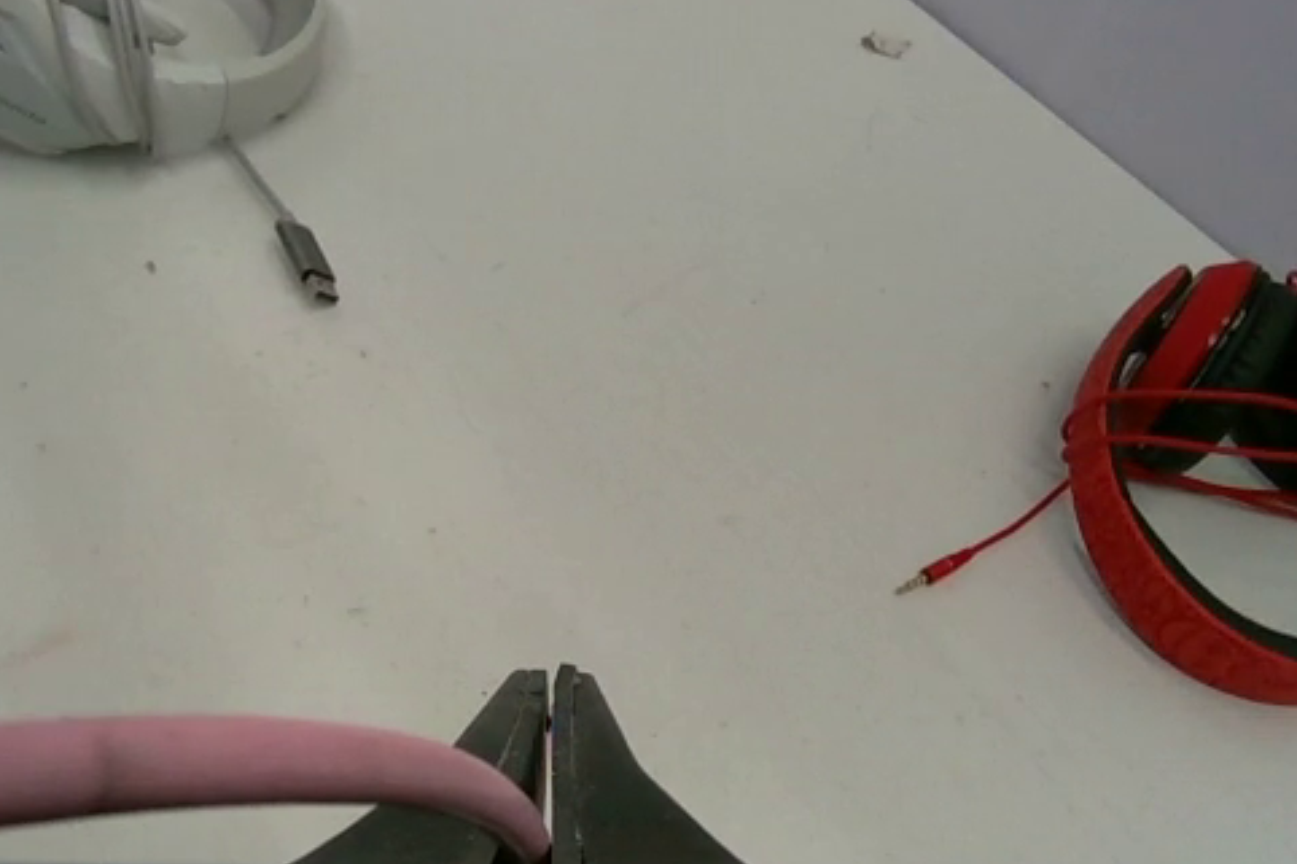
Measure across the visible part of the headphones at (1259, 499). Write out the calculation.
Actual size ~ 17.0 cm
Edge pixels: (1259, 267), (1259, 698)
Size in pixels = 698 - 267 = 431 px
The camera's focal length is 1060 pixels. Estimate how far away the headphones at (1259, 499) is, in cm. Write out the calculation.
Depth = focal length * actual size / size in pixels = 1060 * 17.0 / 431 = 41.8 cm
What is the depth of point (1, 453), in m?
0.404
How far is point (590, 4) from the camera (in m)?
0.608
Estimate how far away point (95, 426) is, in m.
0.416
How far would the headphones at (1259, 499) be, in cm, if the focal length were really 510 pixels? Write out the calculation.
Depth = focal length * actual size / size in pixels = 510 * 17.0 / 431 = 20.1 cm
